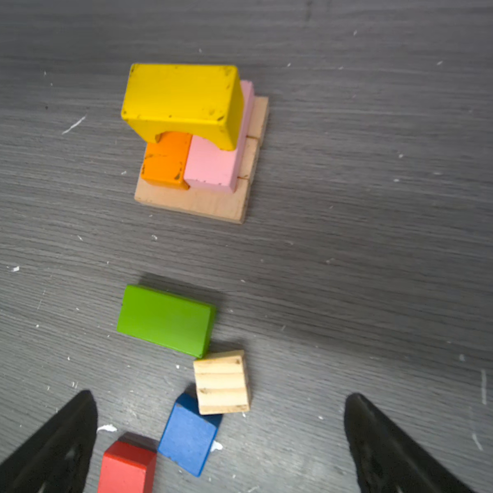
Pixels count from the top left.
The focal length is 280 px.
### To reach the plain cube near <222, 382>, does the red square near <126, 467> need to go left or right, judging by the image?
right

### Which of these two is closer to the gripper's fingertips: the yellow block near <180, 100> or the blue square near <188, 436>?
blue square

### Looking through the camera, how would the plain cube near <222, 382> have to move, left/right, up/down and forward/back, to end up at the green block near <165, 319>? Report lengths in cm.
4 left; 3 up; 1 forward

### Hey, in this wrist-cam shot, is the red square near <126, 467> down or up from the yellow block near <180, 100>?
down

